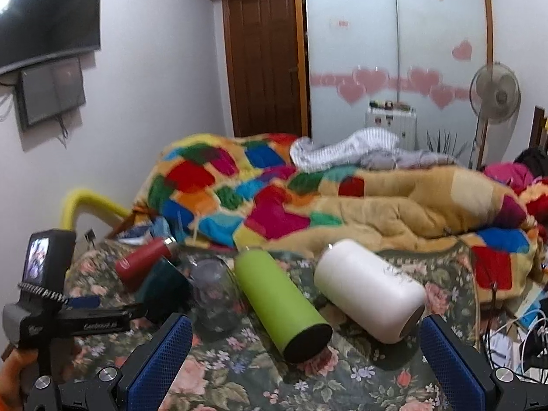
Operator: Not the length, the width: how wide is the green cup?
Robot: 0.062 m
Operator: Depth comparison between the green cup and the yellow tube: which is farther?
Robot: The yellow tube
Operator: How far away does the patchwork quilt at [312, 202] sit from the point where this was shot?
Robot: 0.775 m
